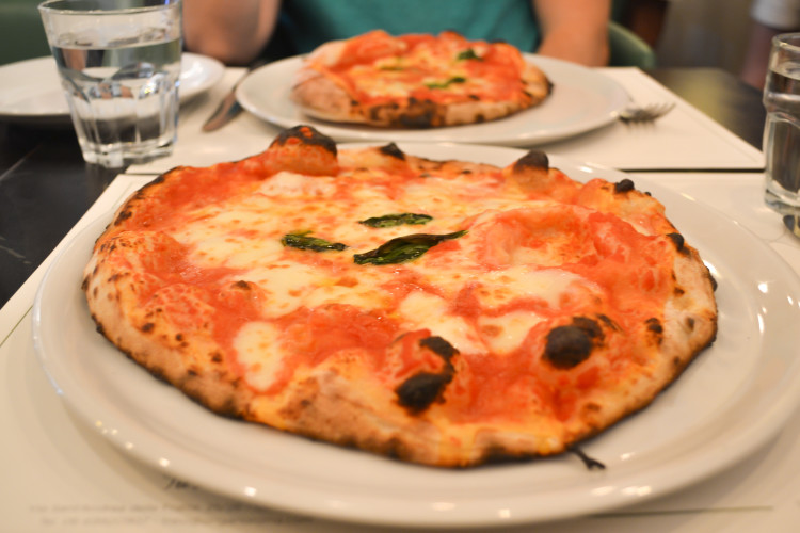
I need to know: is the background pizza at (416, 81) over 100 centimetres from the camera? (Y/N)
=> N
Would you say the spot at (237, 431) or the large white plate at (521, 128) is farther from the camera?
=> the large white plate at (521, 128)
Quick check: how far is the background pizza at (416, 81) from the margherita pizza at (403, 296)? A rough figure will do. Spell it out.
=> thirty-six centimetres
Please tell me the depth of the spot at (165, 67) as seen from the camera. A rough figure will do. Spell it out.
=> seventy-five centimetres
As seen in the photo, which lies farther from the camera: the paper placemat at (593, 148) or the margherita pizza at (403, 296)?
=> the paper placemat
